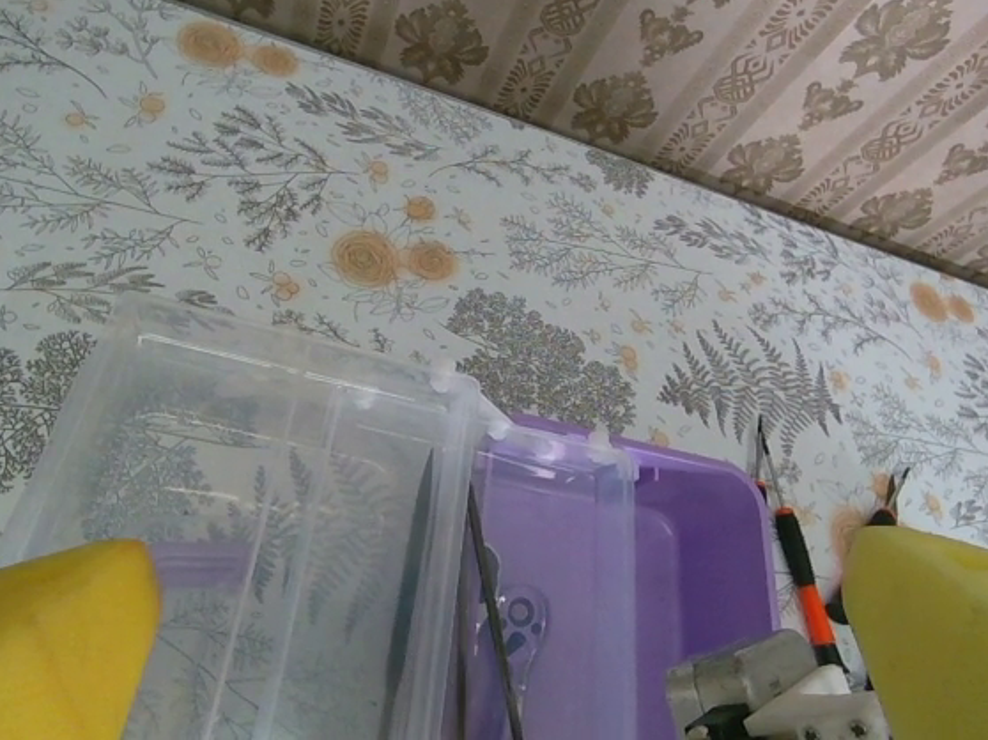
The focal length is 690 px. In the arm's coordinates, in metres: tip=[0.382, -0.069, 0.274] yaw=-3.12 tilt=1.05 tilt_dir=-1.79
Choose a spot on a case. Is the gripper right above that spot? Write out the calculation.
Case: at (694, 546)
Spot straight below the gripper: (277, 685)
Error right in the picture ≈ 0.213 m
Error up in the picture ≈ 0.070 m
Picture right, in the arm's axes = (cos(yaw), sin(yaw)) = (cos(-3.12), sin(-3.12)) = (-1.000, -0.022)
Picture up, in the arm's axes = (-sin(yaw), cos(yaw)) = (0.022, -1.000)
Move = error right × picture right + error up × picture up = 0.213 × (-1.000, -0.022) + 0.070 × (0.022, -1.000) = (-0.211, -0.075) m
New position = tip + move = (0.382, -0.069) + (-0.211, -0.075) = (0.171, -0.144) m
Distance to move = √((-0.211)² + (-0.075)²) = 0.224 m
Lined up (within 0.02 m)? 0.224 ≥ 0.02, so no
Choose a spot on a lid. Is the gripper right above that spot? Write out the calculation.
Lid: at (252, 493)
Spot straight below the gripper: (277, 685)
Error right in the picture ≈ -0.024 m
Error up in the picture ≈ 0.083 m
Picture right, in the arm's axes = (cos(yaw), sin(yaw)) = (cos(-3.12), sin(-3.12)) = (-1.000, -0.022)
Picture up, in the arm's axes = (-sin(yaw), cos(yaw)) = (0.022, -1.000)
Move = error right × picture right + error up × picture up = -0.024 × (-1.000, -0.022) + 0.083 × (0.022, -1.000) = (0.026, -0.082) m
New position = tip + move = (0.382, -0.069) + (0.026, -0.082) = (0.408, -0.151) m
Distance to move = √(0.026² + (-0.082)²) = 0.086 m
Lined up (within 0.02 m)? 0.086 ≥ 0.02, so no
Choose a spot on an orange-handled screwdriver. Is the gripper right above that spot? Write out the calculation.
Orange-handled screwdriver: at (801, 572)
Spot straight below the gripper: (277, 685)
Error right in the picture ≈ 0.297 m
Error up in the picture ≈ 0.063 m
Picture right, in the arm's axes = (cos(yaw), sin(yaw)) = (cos(-3.12), sin(-3.12)) = (-1.000, -0.022)
Picture up, in the arm's axes = (-sin(yaw), cos(yaw)) = (0.022, -1.000)
Move = error right × picture right + error up × picture up = 0.297 × (-1.000, -0.022) + 0.063 × (0.022, -1.000) = (-0.296, -0.070) m
New position = tip + move = (0.382, -0.069) + (-0.296, -0.070) = (0.086, -0.139) m
Distance to move = √((-0.296)² + (-0.070)²) = 0.304 m
Lined up (within 0.02 m)? 0.304 ≥ 0.02, so no
